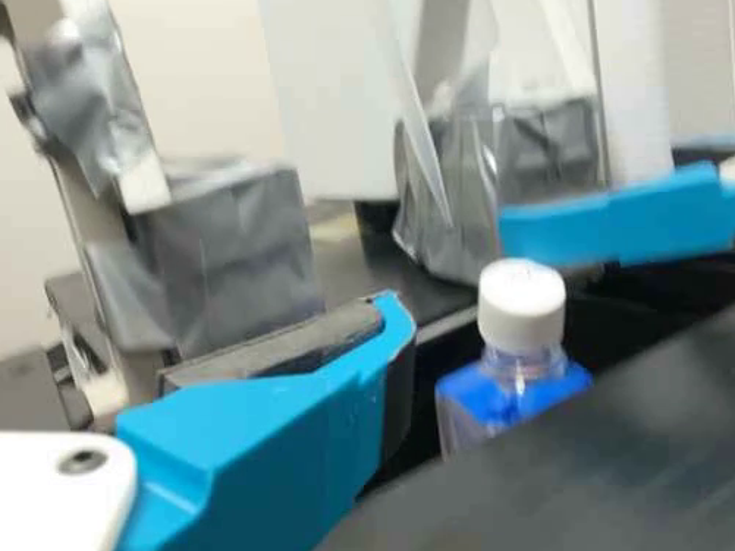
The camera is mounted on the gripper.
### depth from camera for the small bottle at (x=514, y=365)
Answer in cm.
30.6 centimeters

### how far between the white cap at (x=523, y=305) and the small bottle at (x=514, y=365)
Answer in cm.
3.7 centimeters

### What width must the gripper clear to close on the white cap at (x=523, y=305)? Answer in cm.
3.8 centimeters

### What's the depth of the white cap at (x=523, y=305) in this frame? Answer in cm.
28.6 centimeters

